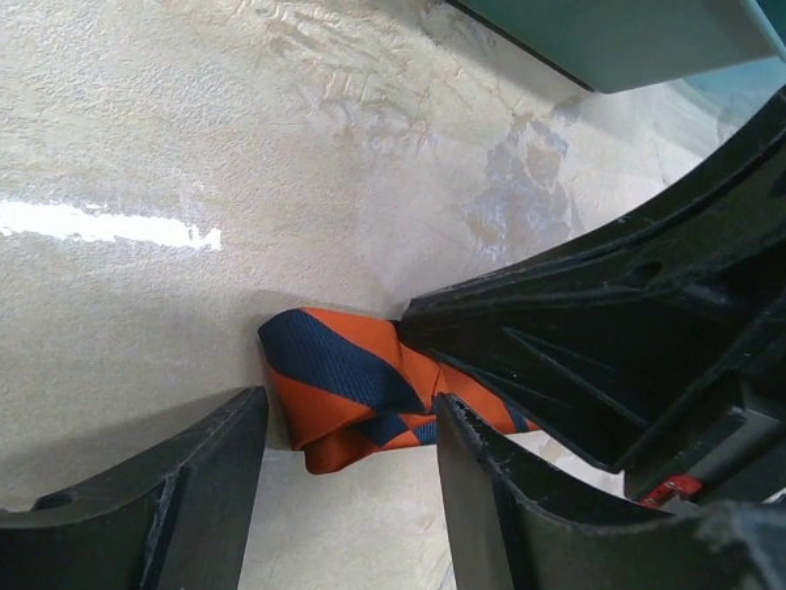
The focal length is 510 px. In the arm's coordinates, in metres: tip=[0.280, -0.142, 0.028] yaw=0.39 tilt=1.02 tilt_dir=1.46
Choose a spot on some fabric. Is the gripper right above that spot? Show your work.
Fabric: pixel (356, 392)
Spot straight below the gripper: (349, 403)
Gap right in the picture ≈ -0.004 m
Gap up in the picture ≈ 0.004 m
Picture right, in the arm's axes = (cos(yaw), sin(yaw)) = (cos(0.39), sin(0.39)) = (0.925, 0.380)
Picture up, in the arm's axes = (-sin(yaw), cos(yaw)) = (-0.380, 0.925)
Move = gap right * picture right + gap up * picture up = -0.004 * (0.925, 0.380) + 0.004 * (-0.380, 0.925) = (-0.005, 0.002) m
New position = tip + move = (0.280, -0.142) + (-0.005, 0.002) = (0.275, -0.140) m
Length of the move = sqrt((-0.005)^2 + 0.002^2) = 0.005 m
Lined up (within 0.02 m)? 0.005 < 0.02, so yes
